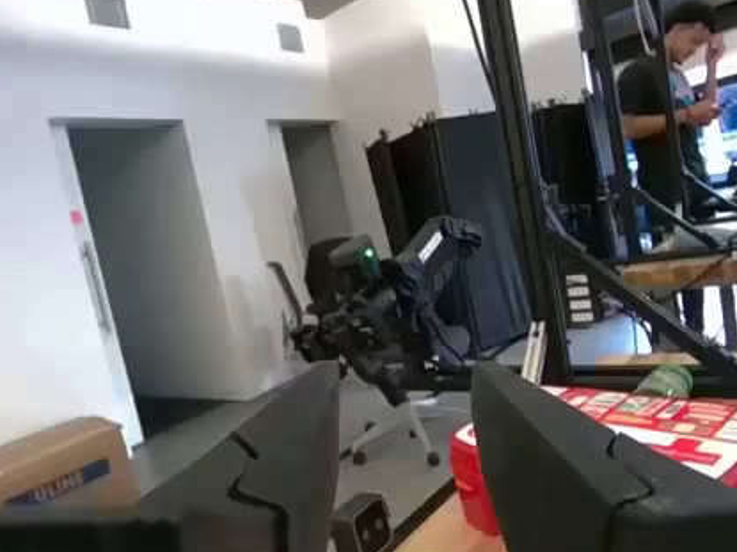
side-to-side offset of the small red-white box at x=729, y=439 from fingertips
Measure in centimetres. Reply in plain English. The sideways correction needed to align the end effector with the small red-white box is 25.9 centimetres right.
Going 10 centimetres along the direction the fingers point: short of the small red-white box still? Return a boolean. True
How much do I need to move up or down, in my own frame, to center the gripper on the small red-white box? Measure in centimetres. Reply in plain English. The vertical component of the small red-white box's offset from the gripper axis, in the wrist image, is 19.2 centimetres down.
